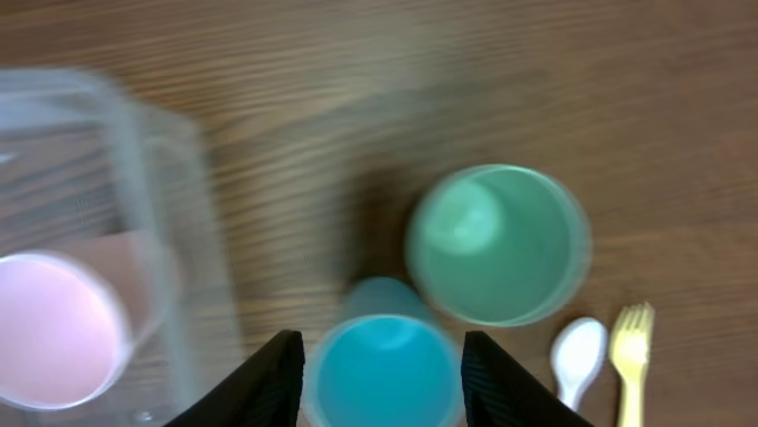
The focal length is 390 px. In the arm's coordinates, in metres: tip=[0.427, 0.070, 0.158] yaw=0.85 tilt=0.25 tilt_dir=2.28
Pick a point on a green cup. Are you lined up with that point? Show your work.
Green cup: pixel (499, 250)
Where the gripper would land: (368, 220)
Offset right in the picture ≈ 0.084 m
Offset up in the picture ≈ -0.018 m
Picture right, in the arm's axes = (cos(yaw), sin(yaw)) = (cos(0.85), sin(0.85)) = (0.660, 0.751)
Picture up, in the arm's axes = (-sin(yaw), cos(yaw)) = (-0.751, 0.660)
Move = offset right * picture right + offset up * picture up = 0.084 * (0.660, 0.751) + (-0.018) * (-0.751, 0.660) = (0.069, 0.051) m
Goal = tip + move = (0.427, 0.070) + (0.069, 0.051) = (0.496, 0.121) m
Length of the move = sqrt(0.069^2 + 0.051^2) = 0.086 m
Lined up (within 0.02 m)? 0.086 >= 0.02, so no
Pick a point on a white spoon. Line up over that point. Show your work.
White spoon: pixel (580, 344)
Where the gripper would land: (368, 220)
Offset right in the picture ≈ 0.145 m
Offset up in the picture ≈ -0.085 m
Picture right, in the arm's axes = (cos(yaw), sin(yaw)) = (cos(0.85), sin(0.85)) = (0.660, 0.751)
Picture up, in the arm's axes = (-sin(yaw), cos(yaw)) = (-0.751, 0.660)
Move = offset right * picture right + offset up * picture up = 0.145 * (0.660, 0.751) + (-0.085) * (-0.751, 0.660) = (0.160, 0.053) m
Goal = tip + move = (0.427, 0.070) + (0.160, 0.053) = (0.587, 0.123) m
Length of the move = sqrt(0.160^2 + 0.053^2) = 0.169 m
Lined up before the move (within 0.02 m)? 0.169 >= 0.02, so no
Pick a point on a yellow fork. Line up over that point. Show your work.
Yellow fork: pixel (633, 330)
Where the gripper would land: (368, 220)
Offset right in the picture ≈ 0.184 m
Offset up in the picture ≈ -0.078 m
Picture right, in the arm's axes = (cos(yaw), sin(yaw)) = (cos(0.85), sin(0.85)) = (0.660, 0.751)
Picture up, in the arm's axes = (-sin(yaw), cos(yaw)) = (-0.751, 0.660)
Move = offset right * picture right + offset up * picture up = 0.184 * (0.660, 0.751) + (-0.078) * (-0.751, 0.660) = (0.180, 0.087) m
Goal = tip + move = (0.427, 0.070) + (0.180, 0.087) = (0.607, 0.157) m
Length of the move = sqrt(0.180^2 + 0.087^2) = 0.200 m
Lined up before the move (within 0.02 m)? 0.200 >= 0.02, so no
